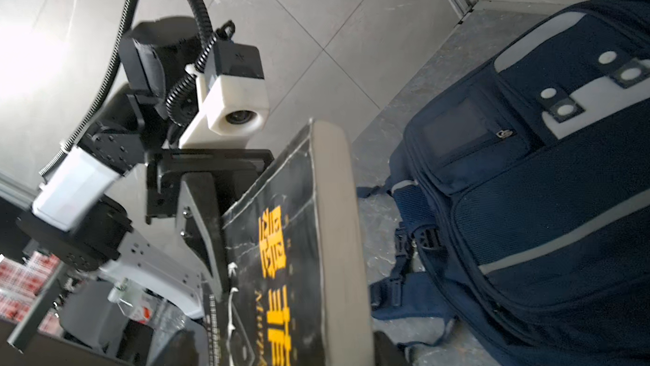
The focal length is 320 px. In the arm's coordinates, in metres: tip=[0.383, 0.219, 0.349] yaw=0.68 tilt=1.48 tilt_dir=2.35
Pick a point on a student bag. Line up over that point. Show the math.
Student bag: pixel (580, 200)
Going straight down, the gripper lands at: (287, 348)
Error right in the picture ≈ 0.125 m
Error up in the picture ≈ 0.165 m
Picture right, in the arm's axes = (cos(yaw), sin(yaw)) = (cos(0.68), sin(0.68)) = (0.778, 0.629)
Picture up, in the arm's axes = (-sin(yaw), cos(yaw)) = (-0.629, 0.778)
Move = error right × picture right + error up × picture up = 0.125 × (0.778, 0.629) + 0.165 × (-0.629, 0.778) = (-0.007, 0.207) m
Target = tip + move = (0.383, 0.219) + (-0.007, 0.207) = (0.376, 0.426) m
Length of the move = √((-0.007)² + 0.207²) = 0.207 m
Lined up to begin with (within 0.02 m)? 0.207 ≥ 0.02, so no
